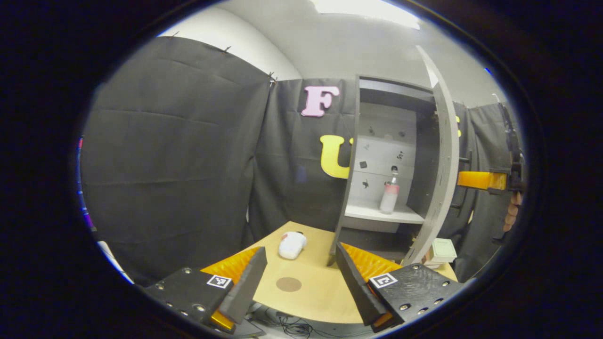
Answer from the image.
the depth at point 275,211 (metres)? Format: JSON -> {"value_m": 0.354}
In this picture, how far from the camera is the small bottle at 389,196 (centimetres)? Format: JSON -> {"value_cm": 16.9}
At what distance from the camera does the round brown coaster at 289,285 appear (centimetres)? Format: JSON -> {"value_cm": 13.5}
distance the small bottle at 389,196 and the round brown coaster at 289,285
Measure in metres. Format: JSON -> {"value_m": 0.182}
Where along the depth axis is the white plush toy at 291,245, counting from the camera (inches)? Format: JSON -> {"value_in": 7.4}
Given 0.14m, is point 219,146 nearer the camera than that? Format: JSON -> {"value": false}
